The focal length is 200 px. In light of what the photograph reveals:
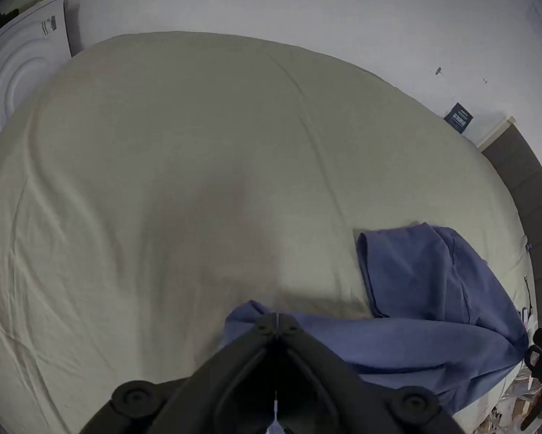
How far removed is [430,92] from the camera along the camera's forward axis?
0.64 meters

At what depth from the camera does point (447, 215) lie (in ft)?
0.95

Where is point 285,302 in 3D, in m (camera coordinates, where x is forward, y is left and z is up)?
(0.166, -0.013, -0.075)

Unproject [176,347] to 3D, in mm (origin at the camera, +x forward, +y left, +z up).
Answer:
(129, 77, -103)

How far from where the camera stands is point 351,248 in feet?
0.68

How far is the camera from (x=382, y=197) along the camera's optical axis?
0.839 ft

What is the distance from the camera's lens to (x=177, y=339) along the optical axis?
13.3cm

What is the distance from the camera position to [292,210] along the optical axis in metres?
0.21

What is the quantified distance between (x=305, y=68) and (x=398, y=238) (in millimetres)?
467

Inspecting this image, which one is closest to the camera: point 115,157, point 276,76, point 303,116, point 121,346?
point 121,346

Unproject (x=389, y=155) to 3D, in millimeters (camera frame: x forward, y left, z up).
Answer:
(315, -211, 114)

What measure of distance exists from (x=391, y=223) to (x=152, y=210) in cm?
28.0

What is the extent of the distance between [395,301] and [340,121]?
0.30 metres

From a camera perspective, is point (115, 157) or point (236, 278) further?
point (115, 157)

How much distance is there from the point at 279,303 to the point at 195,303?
0.234 feet

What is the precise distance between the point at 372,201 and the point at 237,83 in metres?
0.30

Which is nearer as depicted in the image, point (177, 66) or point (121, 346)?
point (121, 346)

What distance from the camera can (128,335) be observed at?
122mm

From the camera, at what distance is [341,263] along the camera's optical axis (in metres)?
0.20

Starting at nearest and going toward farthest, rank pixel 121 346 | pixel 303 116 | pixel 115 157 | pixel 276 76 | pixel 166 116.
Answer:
pixel 121 346, pixel 115 157, pixel 166 116, pixel 303 116, pixel 276 76

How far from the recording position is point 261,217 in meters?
0.20

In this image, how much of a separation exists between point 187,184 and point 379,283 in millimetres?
230
